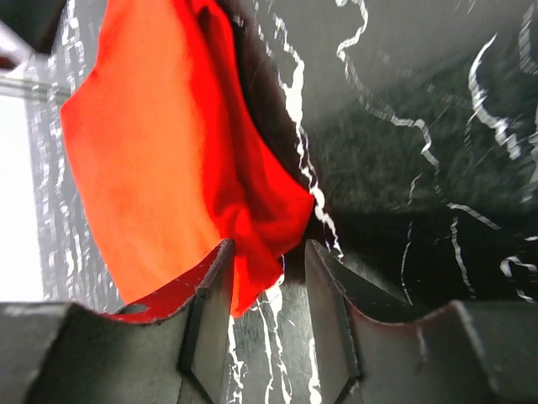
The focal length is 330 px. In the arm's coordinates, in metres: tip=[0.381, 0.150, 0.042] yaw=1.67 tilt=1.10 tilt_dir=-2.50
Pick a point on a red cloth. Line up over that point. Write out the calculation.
Red cloth: pixel (176, 172)
Spot straight below the gripper: (295, 244)
Gap right in the image ≈ -0.063 m
Gap up in the image ≈ 0.038 m
Image right, in the arm's axes = (cos(yaw), sin(yaw)) = (cos(1.67), sin(1.67)) = (-0.099, 0.995)
Image up, in the arm's axes = (-sin(yaw), cos(yaw)) = (-0.995, -0.099)
Move = gap right × image right + gap up × image up = -0.063 × (-0.099, 0.995) + 0.038 × (-0.995, -0.099) = (-0.032, -0.066) m
Target = tip + move = (0.381, 0.150) + (-0.032, -0.066) = (0.349, 0.084) m
Distance to move = √((-0.032)² + (-0.066)²) = 0.073 m
Lined up to begin with (within 0.02 m)? 0.073 ≥ 0.02, so no
